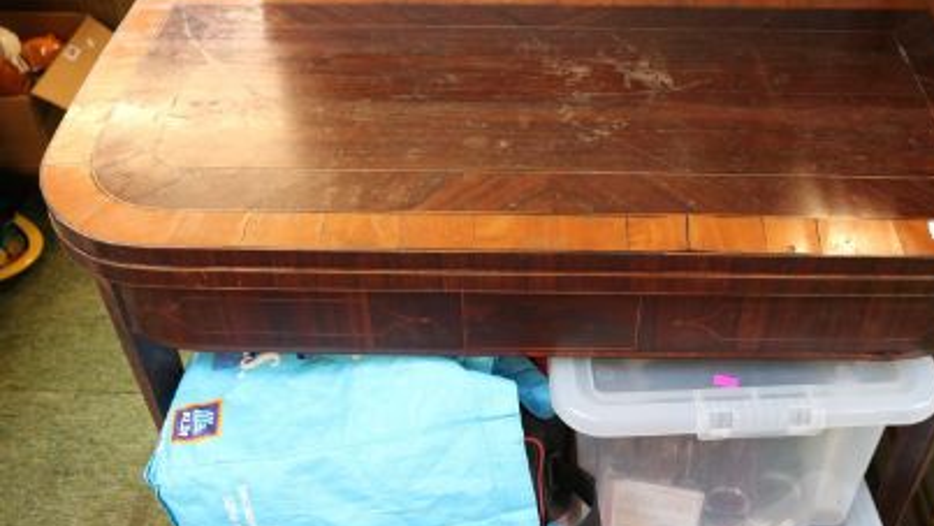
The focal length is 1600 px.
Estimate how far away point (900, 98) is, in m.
1.59
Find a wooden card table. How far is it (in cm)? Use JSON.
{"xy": [557, 181], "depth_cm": 147.6}
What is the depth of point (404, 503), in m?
1.49
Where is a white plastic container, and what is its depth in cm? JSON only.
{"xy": [731, 441], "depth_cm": 167.1}
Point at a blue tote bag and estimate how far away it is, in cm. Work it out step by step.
Location: (365, 473)
Edge pixels: (147, 469), (592, 483)
Size in the image = √((592 - 147)² + (483 - 469)²) = 445 px
Actual size ≈ 41.8 cm
Depth = focal length × actual size / size in the image = 1600 × 41.8 / 445 = 150.3 cm
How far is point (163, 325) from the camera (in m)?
1.50
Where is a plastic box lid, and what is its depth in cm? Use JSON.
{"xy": [740, 395], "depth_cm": 154.1}
